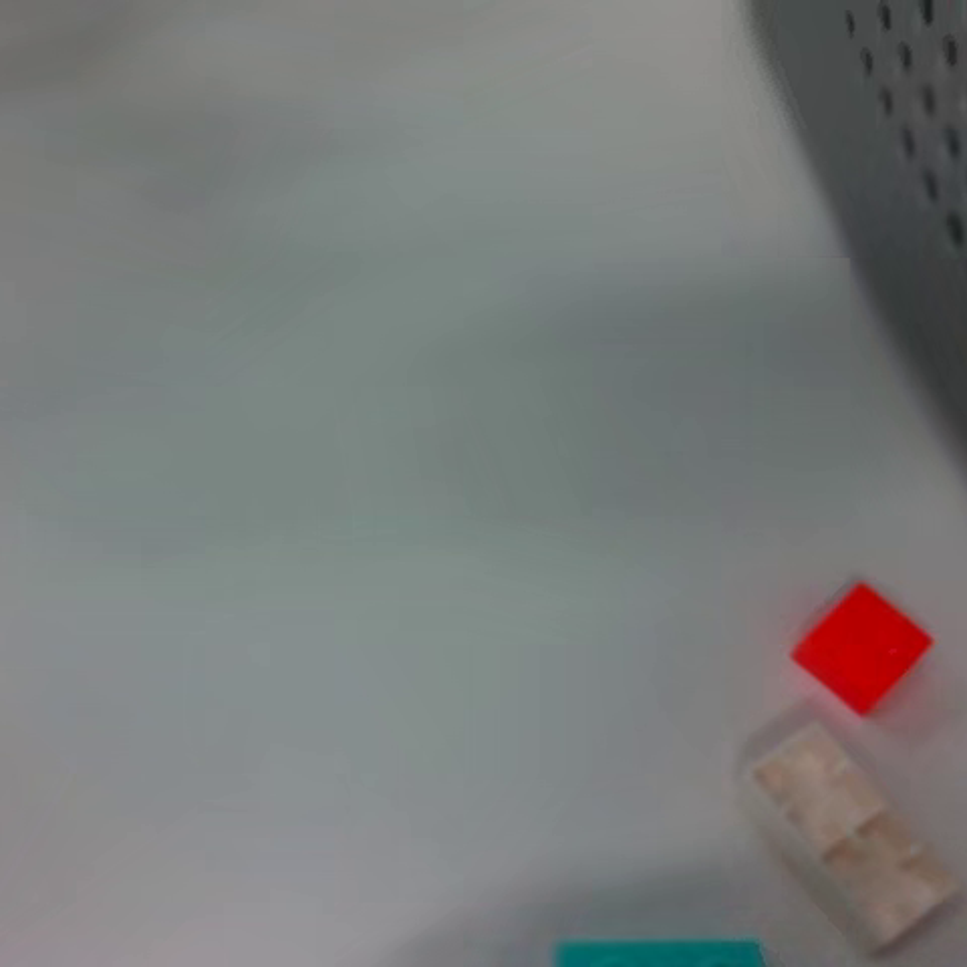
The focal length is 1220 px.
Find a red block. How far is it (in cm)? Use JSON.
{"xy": [863, 647], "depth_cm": 21.1}
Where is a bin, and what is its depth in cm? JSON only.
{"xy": [901, 180], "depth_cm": 22.6}
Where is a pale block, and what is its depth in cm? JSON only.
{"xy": [853, 837], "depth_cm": 19.4}
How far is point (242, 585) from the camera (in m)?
0.231
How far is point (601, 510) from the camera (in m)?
0.234
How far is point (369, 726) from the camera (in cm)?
21.7
